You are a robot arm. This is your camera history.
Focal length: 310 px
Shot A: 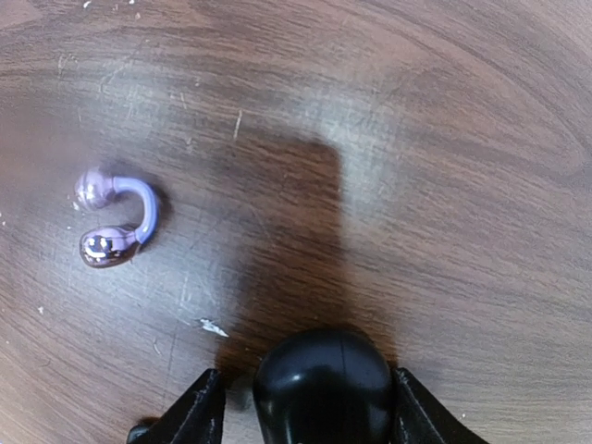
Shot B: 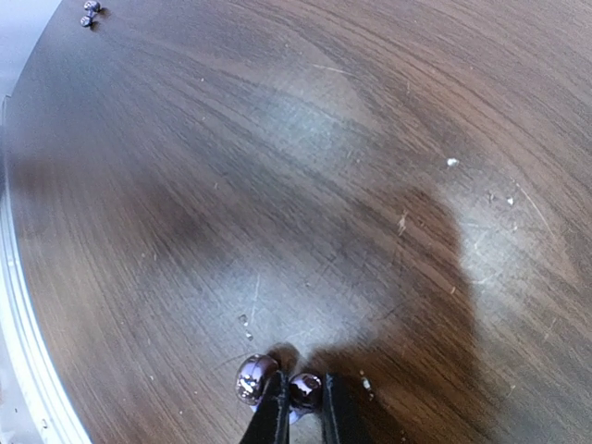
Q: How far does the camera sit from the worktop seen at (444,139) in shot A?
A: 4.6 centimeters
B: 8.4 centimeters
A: B
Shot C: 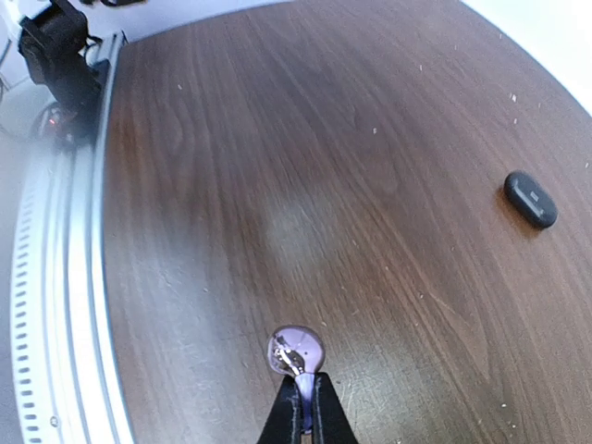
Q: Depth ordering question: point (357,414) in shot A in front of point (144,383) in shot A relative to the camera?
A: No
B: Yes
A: B
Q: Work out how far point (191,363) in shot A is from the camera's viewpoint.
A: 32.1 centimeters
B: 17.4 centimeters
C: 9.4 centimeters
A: C
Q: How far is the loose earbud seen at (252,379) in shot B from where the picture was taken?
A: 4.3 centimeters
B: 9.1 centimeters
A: B
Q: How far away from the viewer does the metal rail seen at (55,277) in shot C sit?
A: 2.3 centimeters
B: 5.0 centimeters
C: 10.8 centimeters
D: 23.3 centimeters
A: D
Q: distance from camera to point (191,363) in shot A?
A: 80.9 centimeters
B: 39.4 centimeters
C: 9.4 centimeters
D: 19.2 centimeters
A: C
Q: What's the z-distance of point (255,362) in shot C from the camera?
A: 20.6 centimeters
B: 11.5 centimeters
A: A
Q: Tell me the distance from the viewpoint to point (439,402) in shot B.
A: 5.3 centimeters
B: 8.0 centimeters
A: B
